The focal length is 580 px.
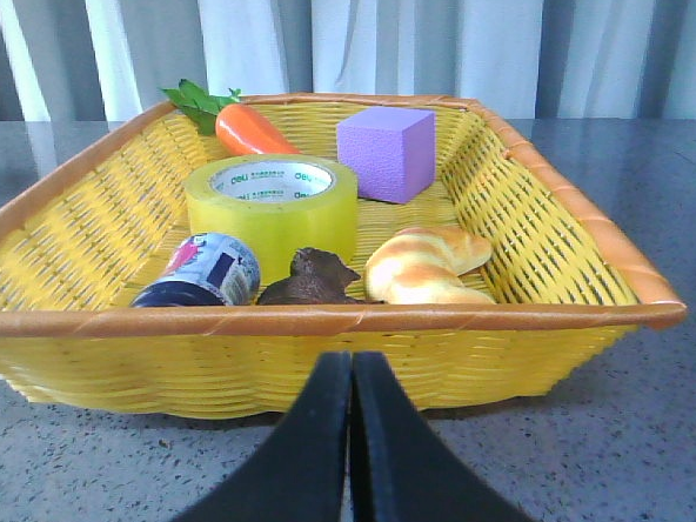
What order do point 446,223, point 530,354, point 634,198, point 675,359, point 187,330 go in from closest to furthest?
point 187,330 → point 530,354 → point 675,359 → point 446,223 → point 634,198

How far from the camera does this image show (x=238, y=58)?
717mm

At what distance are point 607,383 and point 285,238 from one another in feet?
0.60

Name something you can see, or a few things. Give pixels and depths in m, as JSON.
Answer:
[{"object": "small bottle", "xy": [203, 274], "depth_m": 0.262}, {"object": "croissant", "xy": [426, 267], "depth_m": 0.288}, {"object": "yellow basket", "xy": [332, 320], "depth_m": 0.199}]

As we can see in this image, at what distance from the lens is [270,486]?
6.8 centimetres

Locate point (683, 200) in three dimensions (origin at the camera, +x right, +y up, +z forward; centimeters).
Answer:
(27.9, 5.0, 48.4)

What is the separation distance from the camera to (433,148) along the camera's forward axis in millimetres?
475

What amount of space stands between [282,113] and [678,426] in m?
0.41

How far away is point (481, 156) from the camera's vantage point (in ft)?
1.47

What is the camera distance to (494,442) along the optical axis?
25.2cm

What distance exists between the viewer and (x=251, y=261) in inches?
11.63

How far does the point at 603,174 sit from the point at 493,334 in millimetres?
398

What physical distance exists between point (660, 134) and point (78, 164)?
61.0 cm

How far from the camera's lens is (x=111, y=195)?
368 millimetres

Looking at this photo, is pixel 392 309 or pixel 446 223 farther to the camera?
pixel 446 223

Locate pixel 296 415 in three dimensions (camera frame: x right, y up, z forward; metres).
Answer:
(-0.008, -0.023, 0.087)

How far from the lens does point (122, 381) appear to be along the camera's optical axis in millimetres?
232

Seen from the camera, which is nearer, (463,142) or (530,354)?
(530,354)
